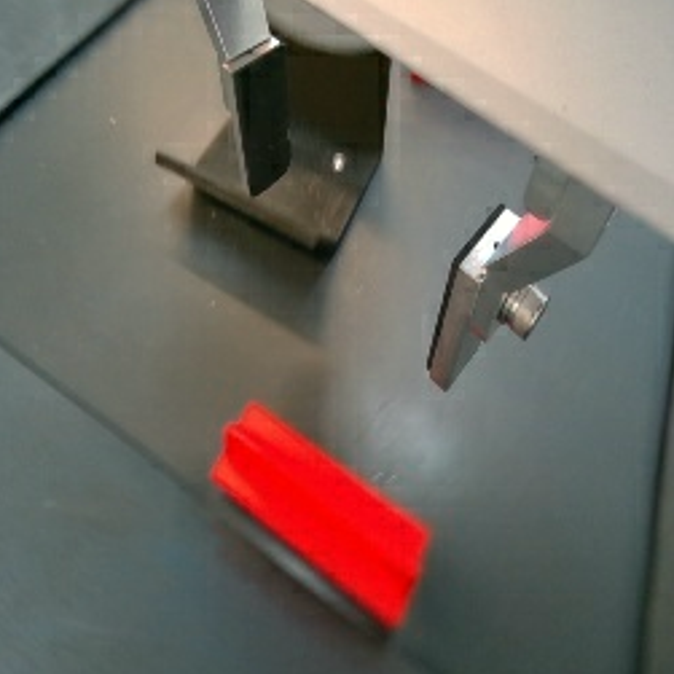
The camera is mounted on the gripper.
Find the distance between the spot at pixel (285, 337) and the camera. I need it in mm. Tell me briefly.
Roughly 258 millimetres.
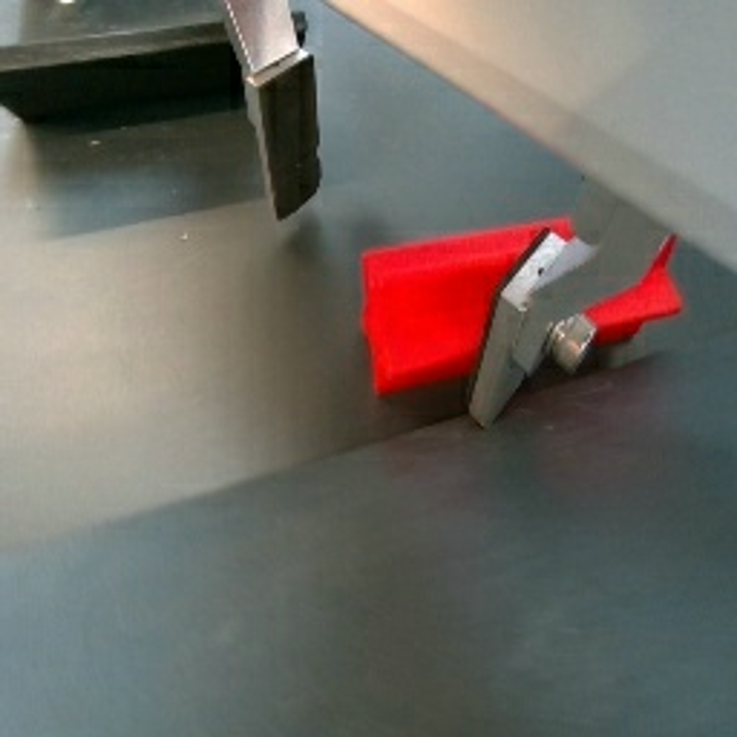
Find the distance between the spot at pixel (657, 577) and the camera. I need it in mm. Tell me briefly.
Roughly 78 millimetres.
